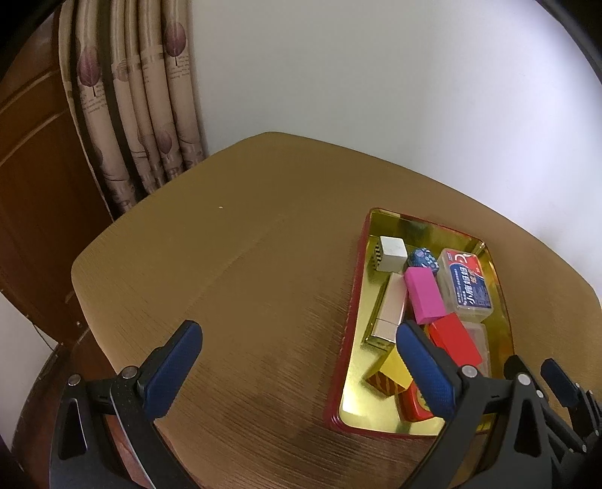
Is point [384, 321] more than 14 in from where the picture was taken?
no
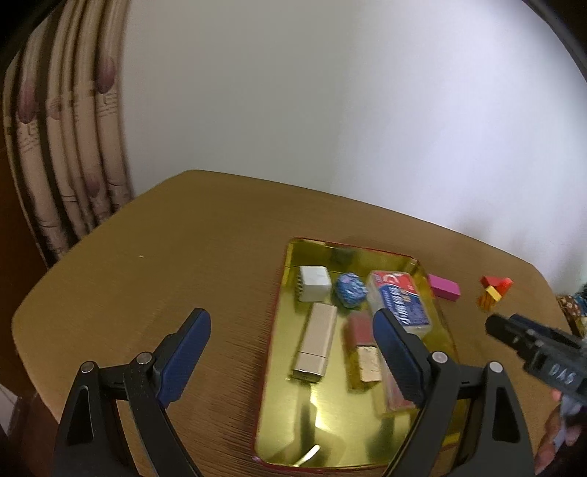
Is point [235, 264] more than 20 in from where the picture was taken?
no
